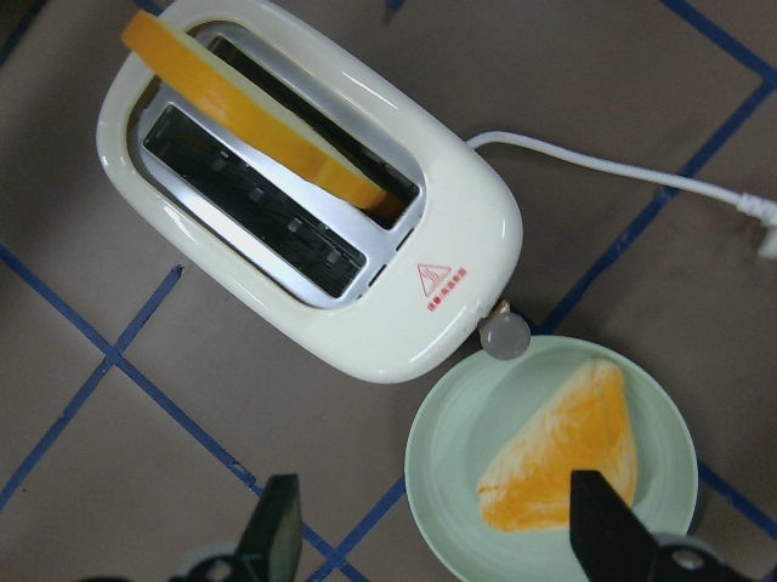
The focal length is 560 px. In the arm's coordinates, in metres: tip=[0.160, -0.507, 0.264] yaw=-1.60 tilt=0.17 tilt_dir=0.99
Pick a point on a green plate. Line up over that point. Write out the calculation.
Green plate: at (476, 409)
Spot straight below the gripper: (458, 370)
Error right in the image ≈ 0.012 m
Error up in the image ≈ -0.031 m
Image right, in the arm's axes = (cos(yaw), sin(yaw)) = (cos(-1.60), sin(-1.60)) = (-0.029, -1.000)
Image up, in the arm's axes = (-sin(yaw), cos(yaw)) = (1.000, -0.029)
Move = error right · image right + error up · image up = 0.012 · (-0.029, -1.000) + (-0.031) · (1.000, -0.029) = (-0.031, -0.011) m
Target = tip + move = (0.160, -0.507) + (-0.031, -0.011) = (0.129, -0.518) m
Length of the move = √((-0.031)² + (-0.011)²) = 0.033 m
Lined up already (within 0.02 m)? 0.033 ≥ 0.02, so no
